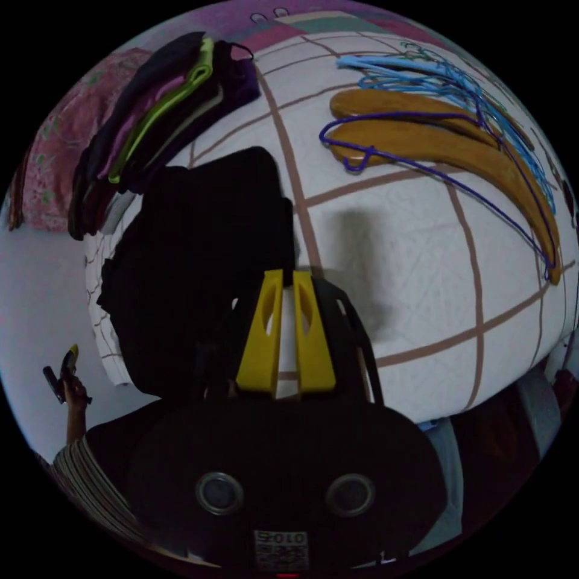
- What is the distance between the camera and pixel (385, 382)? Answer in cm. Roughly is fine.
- 21 centimetres
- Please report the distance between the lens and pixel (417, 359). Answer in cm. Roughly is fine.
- 19 centimetres
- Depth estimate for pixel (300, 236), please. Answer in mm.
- 242 millimetres
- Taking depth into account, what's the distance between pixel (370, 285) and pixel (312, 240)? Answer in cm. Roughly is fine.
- 10 centimetres
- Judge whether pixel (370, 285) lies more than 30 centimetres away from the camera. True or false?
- false
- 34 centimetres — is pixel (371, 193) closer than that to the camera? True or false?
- true
